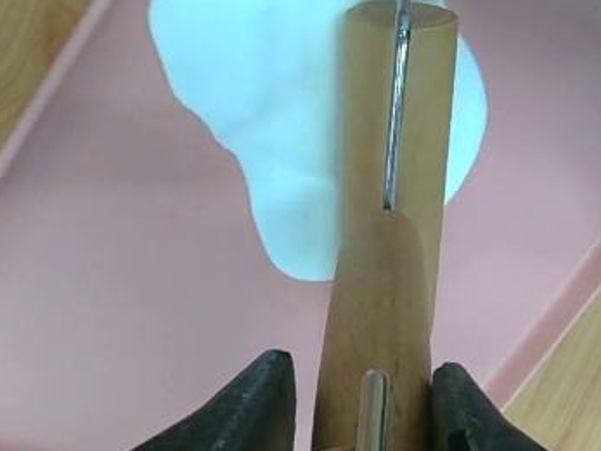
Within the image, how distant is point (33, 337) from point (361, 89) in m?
0.121

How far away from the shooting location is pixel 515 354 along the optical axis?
1.016 feet

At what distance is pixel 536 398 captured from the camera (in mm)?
335

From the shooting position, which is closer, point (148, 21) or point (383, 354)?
point (383, 354)

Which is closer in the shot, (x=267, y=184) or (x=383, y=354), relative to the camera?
(x=383, y=354)

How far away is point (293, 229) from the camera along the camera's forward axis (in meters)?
0.239

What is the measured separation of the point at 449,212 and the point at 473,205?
1.0 centimetres

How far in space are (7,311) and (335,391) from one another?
0.126m

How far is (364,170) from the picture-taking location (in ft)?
0.580

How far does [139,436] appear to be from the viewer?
0.255 meters

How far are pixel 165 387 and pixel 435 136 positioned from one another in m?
0.127

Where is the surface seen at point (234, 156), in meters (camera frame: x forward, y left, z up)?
(0.222, 0.018, 0.019)

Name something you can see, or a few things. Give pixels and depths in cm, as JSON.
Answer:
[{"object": "dough", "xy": [267, 63], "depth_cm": 21.1}, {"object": "pink tray", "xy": [59, 323], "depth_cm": 22.6}, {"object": "wooden rolling pin", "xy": [397, 132], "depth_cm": 17.4}]

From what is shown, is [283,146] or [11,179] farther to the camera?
[283,146]

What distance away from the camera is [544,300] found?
0.994 feet

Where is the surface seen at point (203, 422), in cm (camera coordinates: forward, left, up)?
(10.4, 1.3, -2.8)

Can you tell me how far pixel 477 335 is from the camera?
297 millimetres

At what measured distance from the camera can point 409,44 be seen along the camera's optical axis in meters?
0.181
